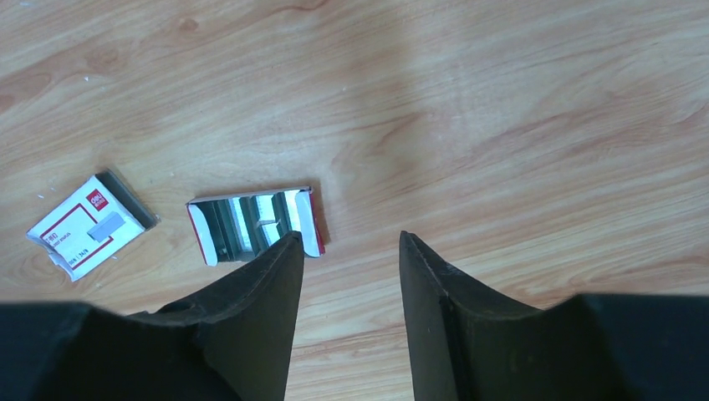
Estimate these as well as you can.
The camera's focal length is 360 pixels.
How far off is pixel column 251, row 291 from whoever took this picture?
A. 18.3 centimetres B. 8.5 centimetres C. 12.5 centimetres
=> B
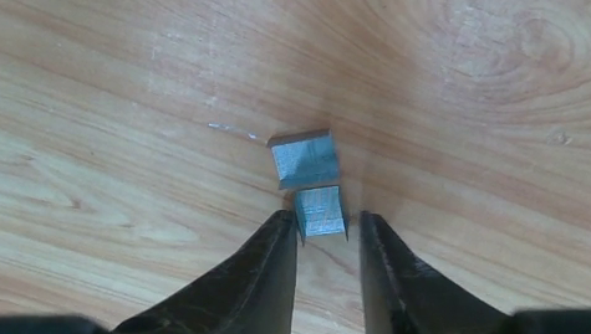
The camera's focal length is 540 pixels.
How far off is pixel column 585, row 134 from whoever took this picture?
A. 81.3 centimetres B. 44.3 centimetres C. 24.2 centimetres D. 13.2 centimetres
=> D
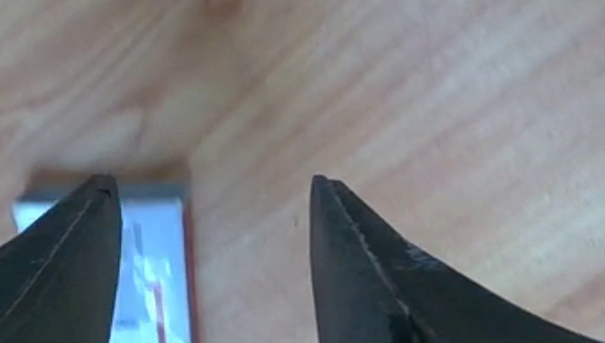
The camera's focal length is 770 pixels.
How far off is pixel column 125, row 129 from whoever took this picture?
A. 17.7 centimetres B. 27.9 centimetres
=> A
